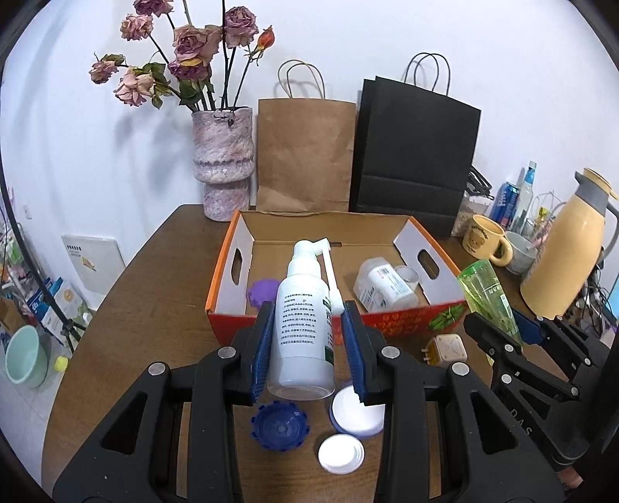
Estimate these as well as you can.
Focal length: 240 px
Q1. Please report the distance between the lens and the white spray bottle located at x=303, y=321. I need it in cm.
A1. 10.0 centimetres.

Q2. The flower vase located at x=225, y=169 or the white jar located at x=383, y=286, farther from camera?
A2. The flower vase.

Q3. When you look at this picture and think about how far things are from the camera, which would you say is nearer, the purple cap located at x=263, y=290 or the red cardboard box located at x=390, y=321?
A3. The red cardboard box.

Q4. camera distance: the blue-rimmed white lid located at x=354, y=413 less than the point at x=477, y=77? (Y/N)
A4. Y.

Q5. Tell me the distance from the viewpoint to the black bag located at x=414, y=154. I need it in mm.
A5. 414 millimetres.

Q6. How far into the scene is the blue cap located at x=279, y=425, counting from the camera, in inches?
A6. 6.8 inches.

